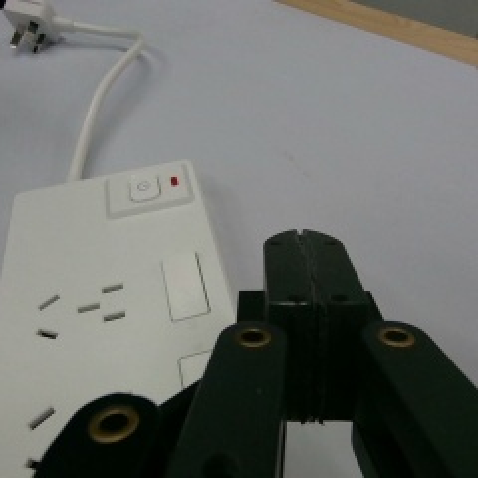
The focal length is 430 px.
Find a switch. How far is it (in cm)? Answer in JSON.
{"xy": [182, 269], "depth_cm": 16.3}
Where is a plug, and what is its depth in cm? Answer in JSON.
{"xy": [28, 20], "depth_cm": 34.5}
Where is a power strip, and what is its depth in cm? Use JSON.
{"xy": [114, 305], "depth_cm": 15.4}
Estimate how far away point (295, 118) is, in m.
0.277
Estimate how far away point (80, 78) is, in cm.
32.5
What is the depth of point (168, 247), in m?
0.172
